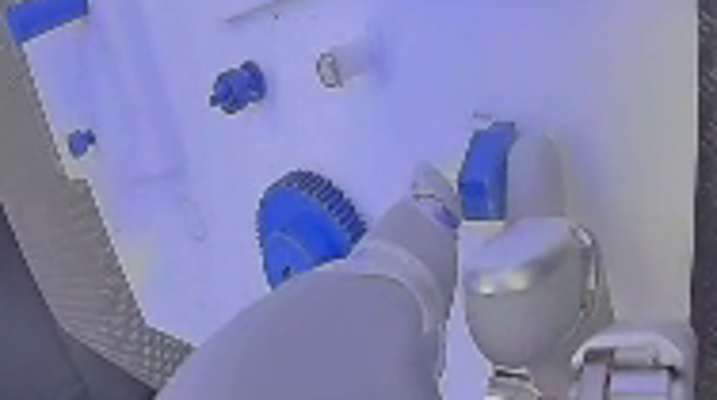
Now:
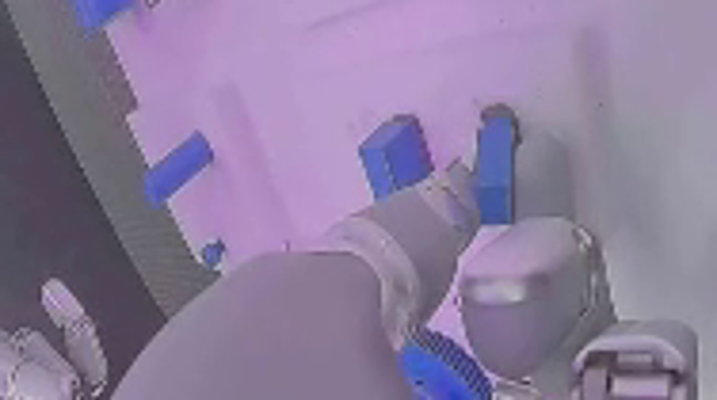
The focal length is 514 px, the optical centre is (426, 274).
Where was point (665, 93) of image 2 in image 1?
out of view
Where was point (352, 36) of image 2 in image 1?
out of view
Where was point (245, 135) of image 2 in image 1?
out of view
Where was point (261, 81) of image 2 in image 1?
out of view
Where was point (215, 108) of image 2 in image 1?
out of view
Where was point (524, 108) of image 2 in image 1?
out of view
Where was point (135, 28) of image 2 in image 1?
out of view
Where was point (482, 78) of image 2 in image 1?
out of view
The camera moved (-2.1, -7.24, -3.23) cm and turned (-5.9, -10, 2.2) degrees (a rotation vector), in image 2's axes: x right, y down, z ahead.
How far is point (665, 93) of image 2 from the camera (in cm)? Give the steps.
Same point in image 1: out of view, so can't triangulate
Depth ≈ 10.9 cm
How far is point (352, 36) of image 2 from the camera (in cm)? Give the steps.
Same point in image 1: out of view, so can't triangulate
Depth ≈ 16.1 cm
